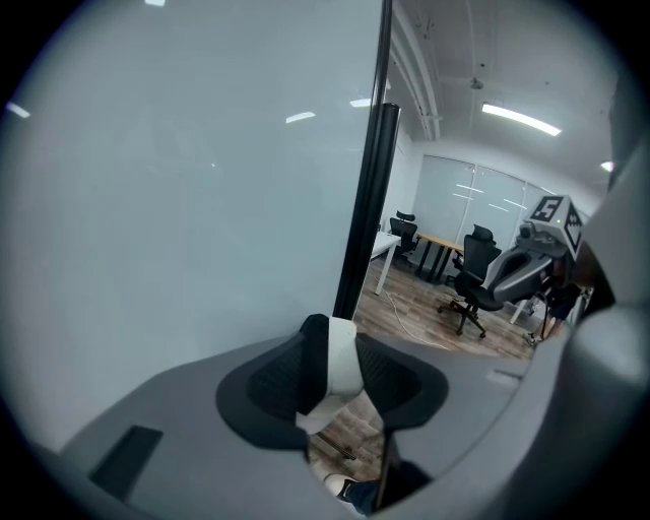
* **the eraser at <340, 361> z distance from camera:** 0.09 m
* **point <377, 321> z distance from camera:** 1.47 m
* **point <263, 337> z distance from camera:** 0.10 m
* **point <413, 137> z distance from camera:** 2.64 m
